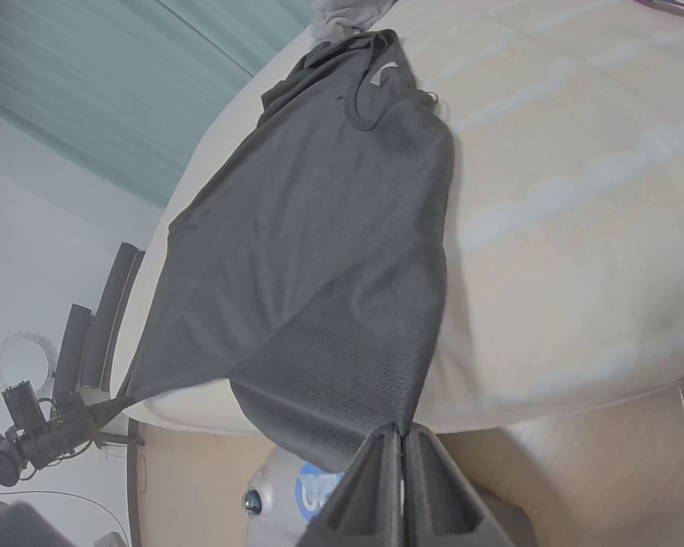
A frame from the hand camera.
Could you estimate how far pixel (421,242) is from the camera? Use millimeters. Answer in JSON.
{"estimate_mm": 118}

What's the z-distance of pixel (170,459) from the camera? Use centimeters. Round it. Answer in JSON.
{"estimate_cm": 134}

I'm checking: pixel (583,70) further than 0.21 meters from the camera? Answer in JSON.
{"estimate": false}

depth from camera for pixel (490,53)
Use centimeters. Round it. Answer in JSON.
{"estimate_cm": 15}

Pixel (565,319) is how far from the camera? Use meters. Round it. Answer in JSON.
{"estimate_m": 0.08}

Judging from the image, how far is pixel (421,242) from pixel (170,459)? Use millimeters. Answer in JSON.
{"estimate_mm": 1962}

